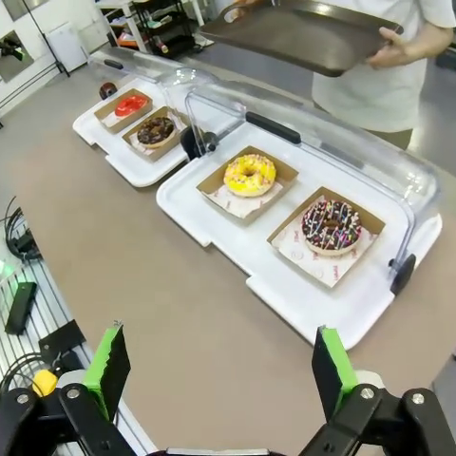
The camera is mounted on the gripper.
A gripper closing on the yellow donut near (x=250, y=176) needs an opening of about 9.3 cm.
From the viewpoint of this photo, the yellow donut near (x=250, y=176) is 60.6 cm away.
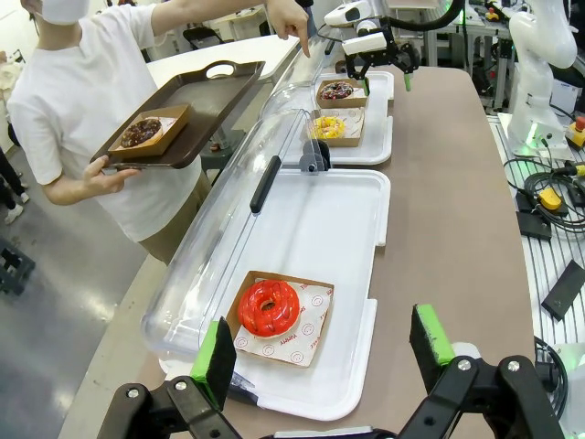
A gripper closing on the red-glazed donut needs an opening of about 8.9 cm.
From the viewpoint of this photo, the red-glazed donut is 47.0 cm away.
